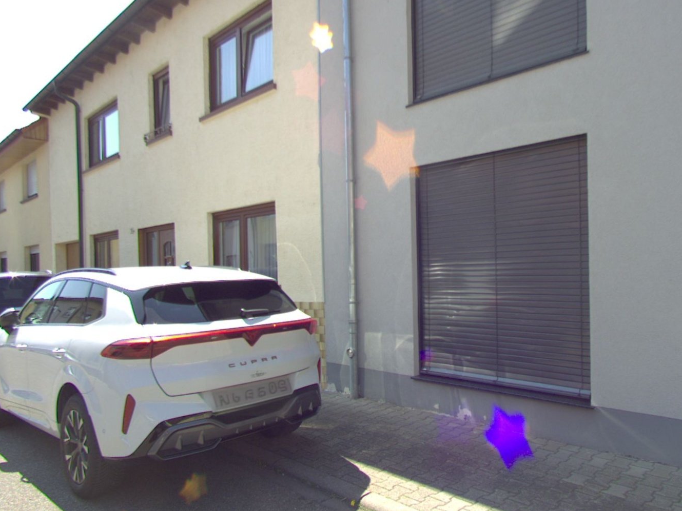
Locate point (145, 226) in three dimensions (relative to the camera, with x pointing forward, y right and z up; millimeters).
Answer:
(10709, -3879, 547)

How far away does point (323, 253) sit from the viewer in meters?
6.49

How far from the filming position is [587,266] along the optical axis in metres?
4.16

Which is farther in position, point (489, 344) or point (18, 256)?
point (18, 256)

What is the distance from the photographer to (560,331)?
4.31 m

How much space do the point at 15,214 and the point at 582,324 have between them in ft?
67.1

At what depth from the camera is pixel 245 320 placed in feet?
12.4

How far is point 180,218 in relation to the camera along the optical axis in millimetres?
9516

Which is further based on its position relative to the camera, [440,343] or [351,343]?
[351,343]

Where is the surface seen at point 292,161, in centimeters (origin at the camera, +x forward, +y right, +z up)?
(703, -63, 122)

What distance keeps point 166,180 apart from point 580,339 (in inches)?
320

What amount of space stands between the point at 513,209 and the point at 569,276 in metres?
0.82

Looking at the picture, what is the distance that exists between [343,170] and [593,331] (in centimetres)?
340

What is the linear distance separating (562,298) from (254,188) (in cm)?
485

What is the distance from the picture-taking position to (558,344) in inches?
171

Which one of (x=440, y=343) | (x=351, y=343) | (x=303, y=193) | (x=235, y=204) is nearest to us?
(x=440, y=343)

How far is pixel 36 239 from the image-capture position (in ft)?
56.7

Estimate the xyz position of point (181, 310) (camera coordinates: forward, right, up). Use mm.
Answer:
(3616, -1080, -370)

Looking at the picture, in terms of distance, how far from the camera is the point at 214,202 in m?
8.54

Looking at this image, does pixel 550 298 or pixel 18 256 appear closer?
pixel 550 298

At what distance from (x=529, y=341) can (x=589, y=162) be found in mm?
1622

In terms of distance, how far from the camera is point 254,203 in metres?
7.71

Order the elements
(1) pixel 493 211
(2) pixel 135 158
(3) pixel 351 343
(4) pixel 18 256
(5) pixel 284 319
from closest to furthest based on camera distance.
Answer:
(5) pixel 284 319 < (1) pixel 493 211 < (3) pixel 351 343 < (2) pixel 135 158 < (4) pixel 18 256
